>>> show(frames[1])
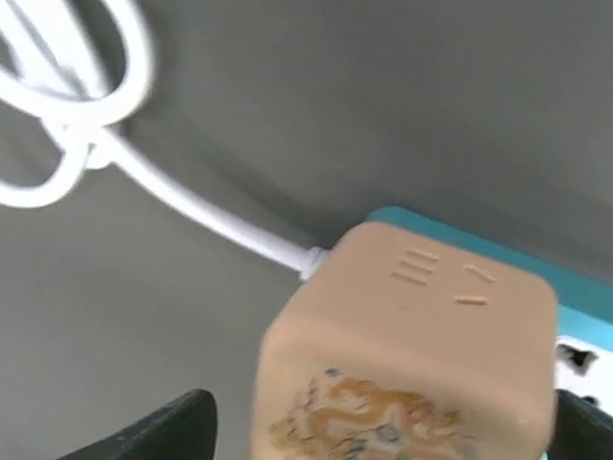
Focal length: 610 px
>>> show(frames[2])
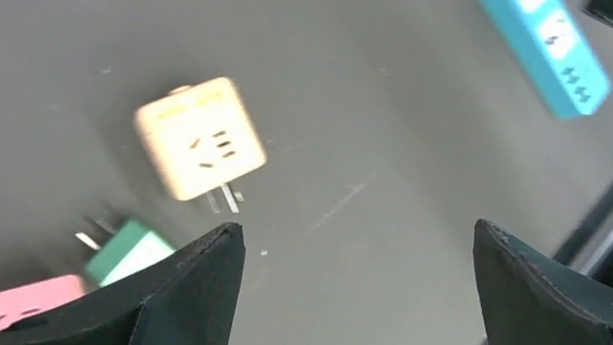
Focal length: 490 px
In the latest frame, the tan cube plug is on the left.
